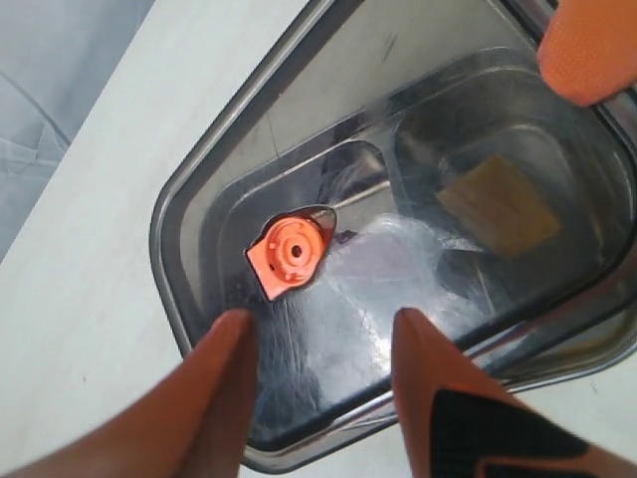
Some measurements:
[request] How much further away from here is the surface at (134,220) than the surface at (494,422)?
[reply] by 37.9 cm
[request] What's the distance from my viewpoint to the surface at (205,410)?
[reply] Around 7.6 cm.
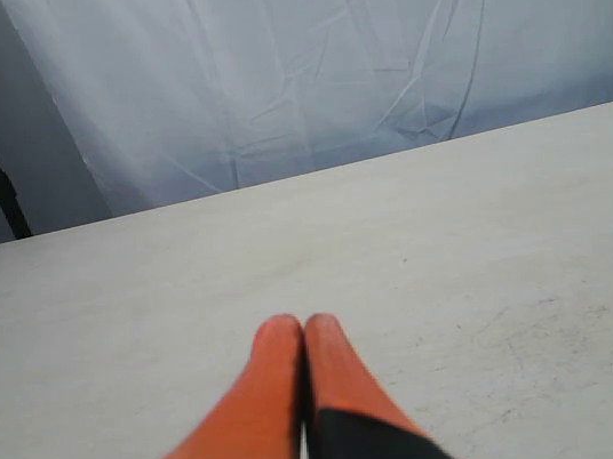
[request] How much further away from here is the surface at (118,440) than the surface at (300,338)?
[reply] by 28.3 cm
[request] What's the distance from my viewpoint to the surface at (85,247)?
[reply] Around 66.5 cm.
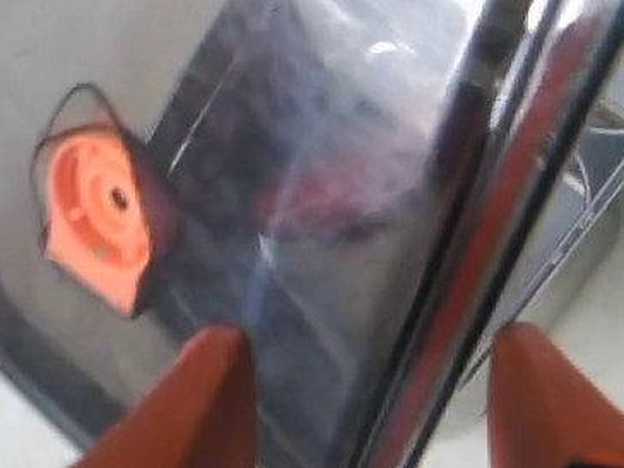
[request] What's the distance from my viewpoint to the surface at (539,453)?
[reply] Around 9.3 cm.
